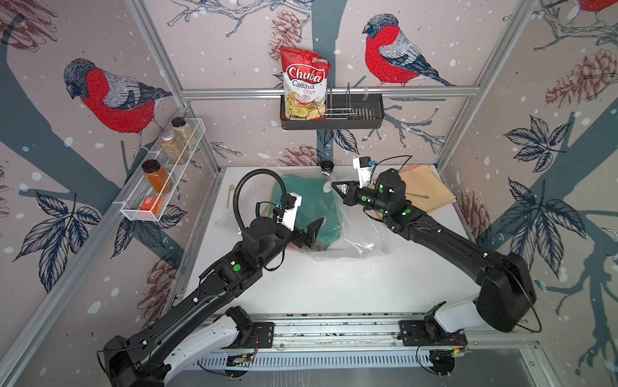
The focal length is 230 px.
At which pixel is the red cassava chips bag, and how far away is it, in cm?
(304, 72), 78.6 cm
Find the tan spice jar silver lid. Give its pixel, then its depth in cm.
(173, 150), 76.7 cm
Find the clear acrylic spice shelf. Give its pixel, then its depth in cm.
(147, 197), 69.2 cm
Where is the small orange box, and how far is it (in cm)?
(151, 203), 68.5 cm
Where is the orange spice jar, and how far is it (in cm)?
(156, 175), 67.4 cm
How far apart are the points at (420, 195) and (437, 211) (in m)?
0.10
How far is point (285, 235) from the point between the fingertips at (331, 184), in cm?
24.8
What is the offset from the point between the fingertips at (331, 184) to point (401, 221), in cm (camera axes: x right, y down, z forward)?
16.7, 9.5, -16.9
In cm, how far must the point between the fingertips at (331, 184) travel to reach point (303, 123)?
30.5
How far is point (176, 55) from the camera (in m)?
0.86
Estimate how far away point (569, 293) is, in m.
0.64
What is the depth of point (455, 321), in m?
0.58
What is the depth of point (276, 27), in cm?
81.1
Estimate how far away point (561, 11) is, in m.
0.65
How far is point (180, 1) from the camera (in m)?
0.74
